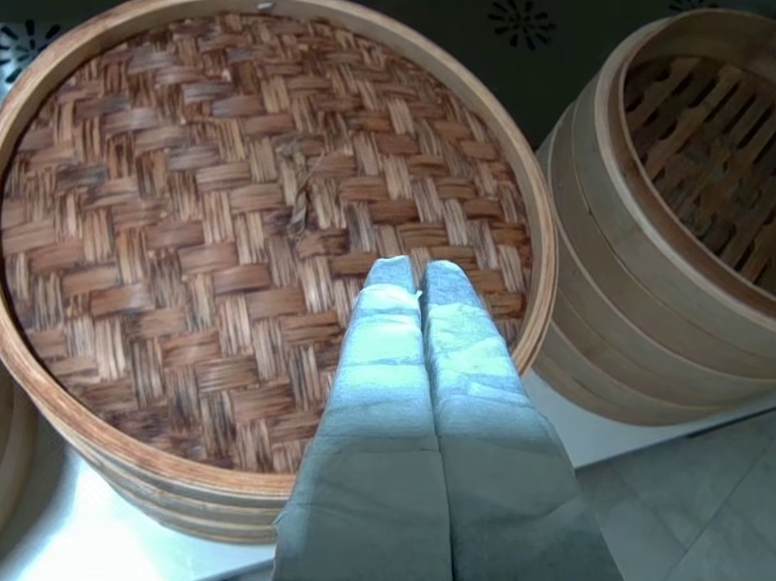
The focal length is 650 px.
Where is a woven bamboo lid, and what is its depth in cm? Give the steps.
Position in the image: (242, 142)
Edges: (3, 354), (492, 97)
Apparent span = √((492 − 3)² + (354 − 97)²) = 552 px
Actual span ≈ 26.4 cm
Depth = focal length × actual span ÷ apparent span = 650 × 26.4 ÷ 552 = 31.1 cm
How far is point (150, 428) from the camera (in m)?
0.25
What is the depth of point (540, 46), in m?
0.67
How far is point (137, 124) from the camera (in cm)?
29.7
